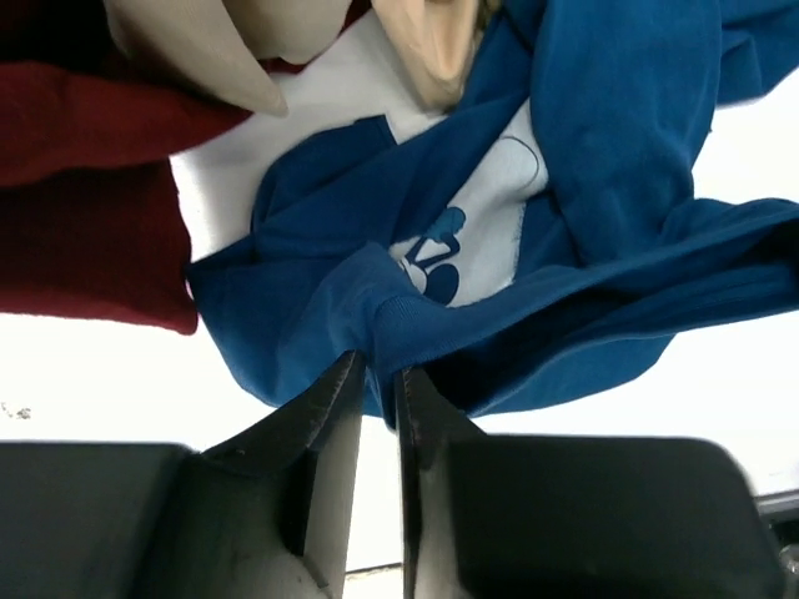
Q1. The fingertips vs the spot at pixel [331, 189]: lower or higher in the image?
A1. lower

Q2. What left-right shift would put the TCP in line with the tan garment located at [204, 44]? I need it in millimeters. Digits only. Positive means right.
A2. -42

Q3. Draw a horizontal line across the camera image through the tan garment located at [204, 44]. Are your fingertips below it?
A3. yes

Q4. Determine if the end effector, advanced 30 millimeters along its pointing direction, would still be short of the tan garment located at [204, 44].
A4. yes

